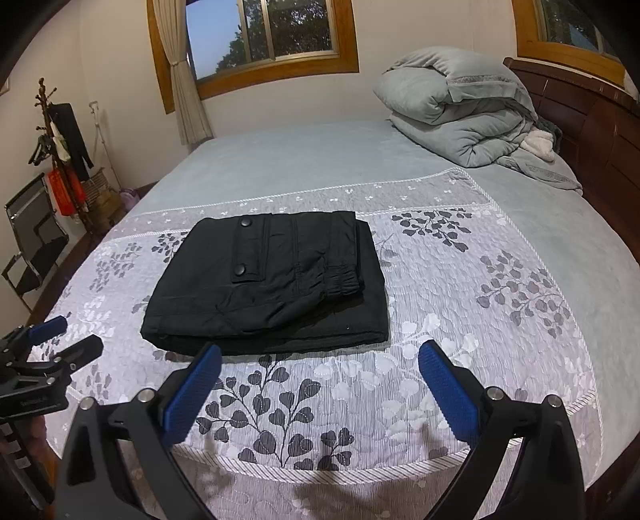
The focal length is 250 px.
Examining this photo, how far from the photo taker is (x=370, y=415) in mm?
236

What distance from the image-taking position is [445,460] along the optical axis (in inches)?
7.22

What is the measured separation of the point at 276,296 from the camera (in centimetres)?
28.9

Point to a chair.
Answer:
(32,240)

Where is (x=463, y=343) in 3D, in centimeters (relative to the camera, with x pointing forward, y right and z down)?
(27.4, 18.9, 9.2)

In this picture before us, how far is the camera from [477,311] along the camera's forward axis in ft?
1.001

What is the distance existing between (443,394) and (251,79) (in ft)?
7.462

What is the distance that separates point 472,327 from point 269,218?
338 mm

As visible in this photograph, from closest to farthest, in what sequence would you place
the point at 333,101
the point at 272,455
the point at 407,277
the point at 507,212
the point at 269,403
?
the point at 272,455 → the point at 269,403 → the point at 407,277 → the point at 507,212 → the point at 333,101

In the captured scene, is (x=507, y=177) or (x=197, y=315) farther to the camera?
(x=507, y=177)

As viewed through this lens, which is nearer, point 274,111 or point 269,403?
point 269,403

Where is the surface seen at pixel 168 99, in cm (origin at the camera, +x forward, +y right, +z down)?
(153.7, -140.0, -161.6)

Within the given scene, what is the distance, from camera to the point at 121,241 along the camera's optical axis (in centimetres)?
60.8

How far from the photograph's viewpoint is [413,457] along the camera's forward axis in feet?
0.644

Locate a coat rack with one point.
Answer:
(47,123)

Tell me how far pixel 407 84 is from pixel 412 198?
0.654 meters

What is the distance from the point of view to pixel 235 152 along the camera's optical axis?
3.563ft

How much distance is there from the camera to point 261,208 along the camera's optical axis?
0.632 m

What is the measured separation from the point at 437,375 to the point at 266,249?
0.285 meters
